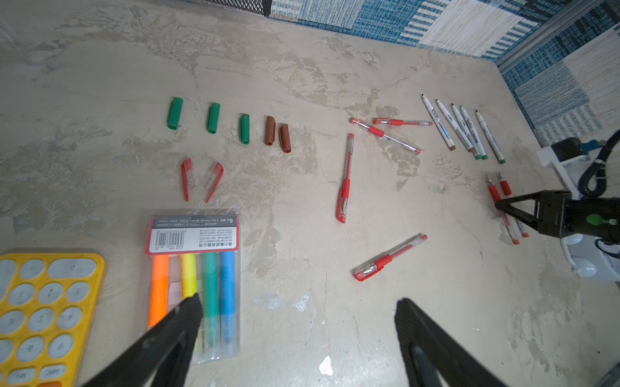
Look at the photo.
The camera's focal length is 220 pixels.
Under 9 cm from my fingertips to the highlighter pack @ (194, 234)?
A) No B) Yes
A
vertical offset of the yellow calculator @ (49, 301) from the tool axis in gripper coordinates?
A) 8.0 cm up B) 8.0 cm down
B
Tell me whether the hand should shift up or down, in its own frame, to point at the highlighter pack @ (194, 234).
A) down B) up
A
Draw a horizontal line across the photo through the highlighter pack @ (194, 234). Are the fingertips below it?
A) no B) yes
B
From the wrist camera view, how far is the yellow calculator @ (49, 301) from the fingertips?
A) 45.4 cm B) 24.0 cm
B
